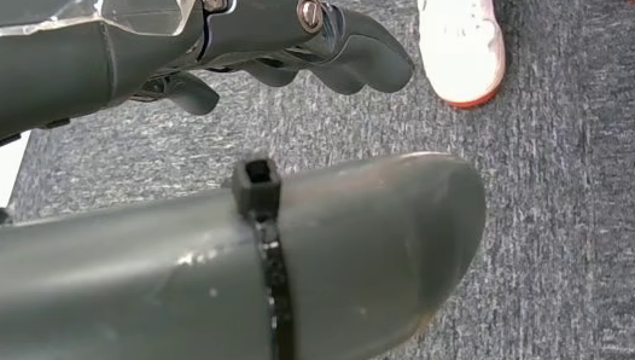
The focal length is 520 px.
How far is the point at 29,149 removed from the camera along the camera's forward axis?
1.02 m

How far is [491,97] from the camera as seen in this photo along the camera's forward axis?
659mm

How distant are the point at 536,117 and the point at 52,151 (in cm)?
85.6

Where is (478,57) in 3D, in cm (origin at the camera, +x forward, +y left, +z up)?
(63.3, -18.7, 14.3)

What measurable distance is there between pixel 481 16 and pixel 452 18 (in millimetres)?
32

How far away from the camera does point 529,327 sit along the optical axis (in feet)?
1.80

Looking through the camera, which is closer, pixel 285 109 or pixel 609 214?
pixel 609 214

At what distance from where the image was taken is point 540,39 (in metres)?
0.66

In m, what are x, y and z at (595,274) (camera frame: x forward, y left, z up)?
(0.544, -0.279, -0.096)

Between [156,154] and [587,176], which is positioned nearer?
[587,176]

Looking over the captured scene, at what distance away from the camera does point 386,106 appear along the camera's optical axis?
0.72m

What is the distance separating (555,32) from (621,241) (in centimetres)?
26.4

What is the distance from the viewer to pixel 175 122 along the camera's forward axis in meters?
0.87

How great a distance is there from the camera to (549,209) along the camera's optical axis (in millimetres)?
584

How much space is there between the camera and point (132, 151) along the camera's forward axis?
2.928 feet

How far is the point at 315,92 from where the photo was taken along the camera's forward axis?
0.78 meters

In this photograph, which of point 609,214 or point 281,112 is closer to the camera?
point 609,214

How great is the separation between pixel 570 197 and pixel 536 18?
0.24 metres

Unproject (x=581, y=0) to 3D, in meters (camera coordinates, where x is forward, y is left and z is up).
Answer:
(0.658, -0.314, 0.214)

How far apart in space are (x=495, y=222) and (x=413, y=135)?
15.4 centimetres

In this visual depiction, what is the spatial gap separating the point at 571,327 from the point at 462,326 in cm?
10.4
